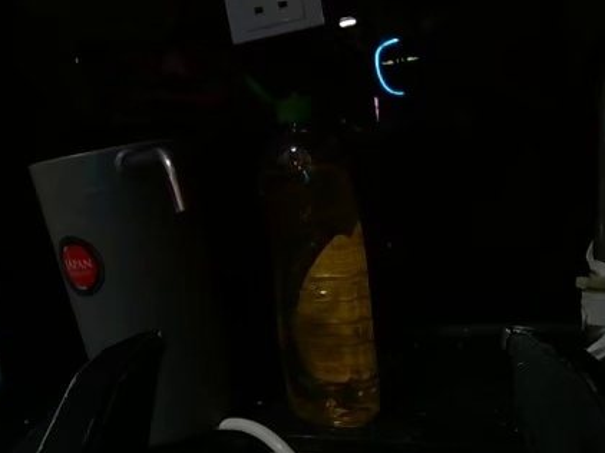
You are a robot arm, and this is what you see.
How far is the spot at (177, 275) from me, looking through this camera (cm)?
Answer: 44.2 cm
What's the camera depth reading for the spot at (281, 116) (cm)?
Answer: 43.6 cm
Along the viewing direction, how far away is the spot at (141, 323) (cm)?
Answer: 43.7 cm
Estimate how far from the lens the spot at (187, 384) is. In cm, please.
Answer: 45.5 cm
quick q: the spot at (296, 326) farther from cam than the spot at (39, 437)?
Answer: Yes
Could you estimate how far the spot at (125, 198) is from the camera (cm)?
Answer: 42.0 cm
